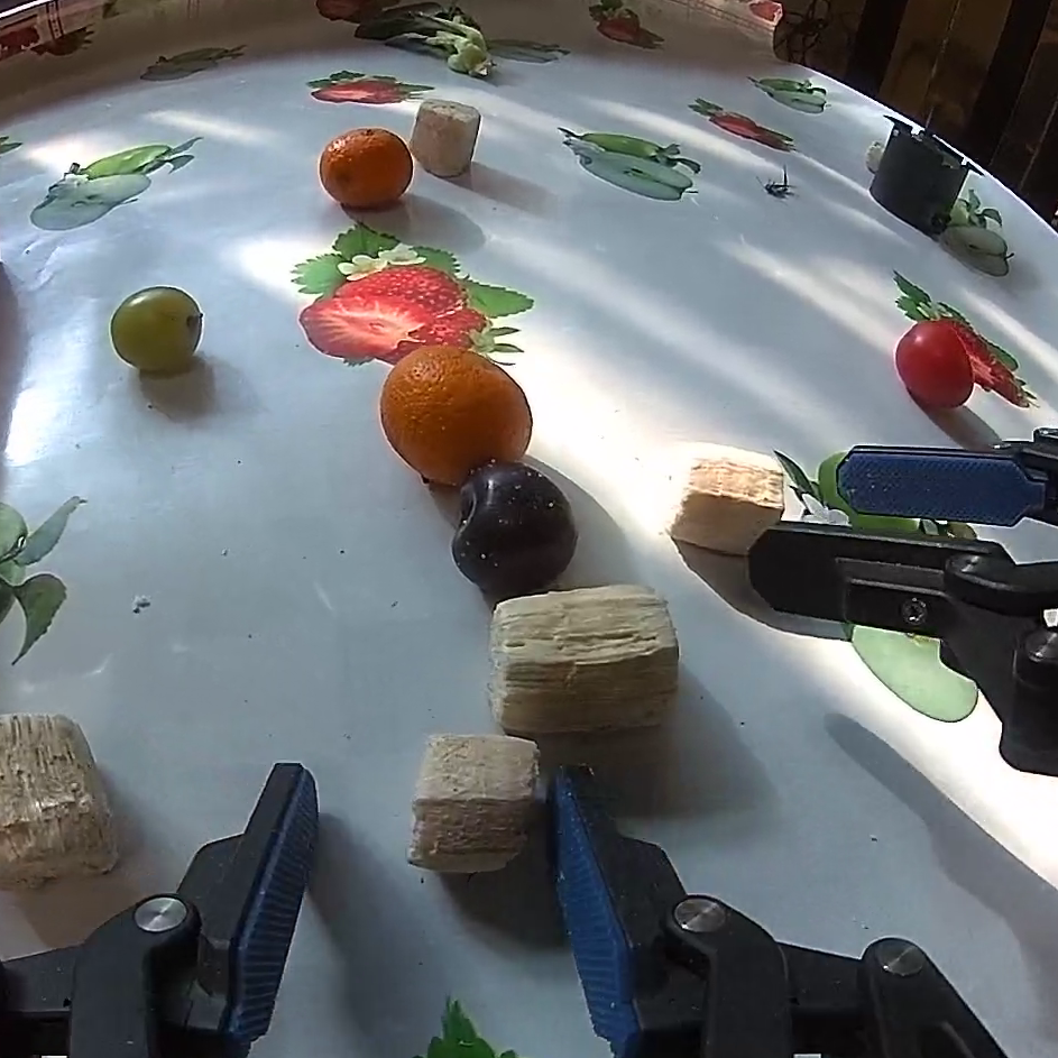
Any idea how wide the small beige block at <475, 812> is? A rough figure will do. -> 21 mm
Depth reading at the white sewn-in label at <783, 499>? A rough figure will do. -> I can't tell, because I don't see any white sewn-in label.
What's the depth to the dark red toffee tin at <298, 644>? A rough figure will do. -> I don't see any dark red toffee tin in this image.
